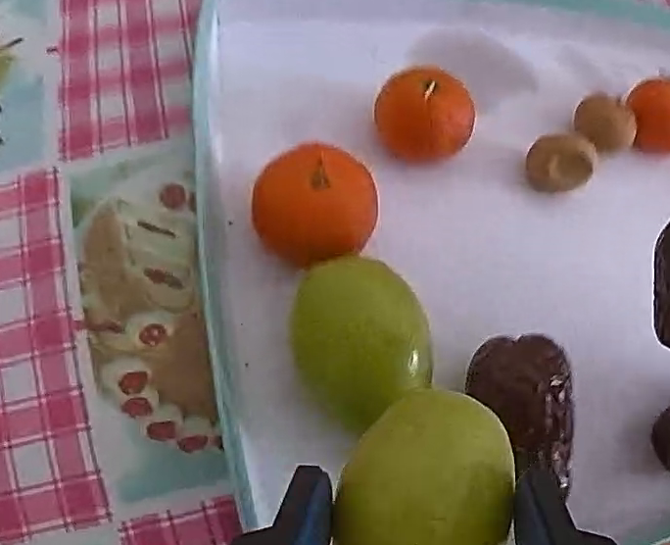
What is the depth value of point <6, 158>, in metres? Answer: About 0.203 m
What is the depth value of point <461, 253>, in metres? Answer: About 0.210 m
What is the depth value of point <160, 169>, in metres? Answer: About 0.210 m
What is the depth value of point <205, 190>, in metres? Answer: About 0.177 m
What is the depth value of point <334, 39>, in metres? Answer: About 0.244 m
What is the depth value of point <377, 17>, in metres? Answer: About 0.251 m
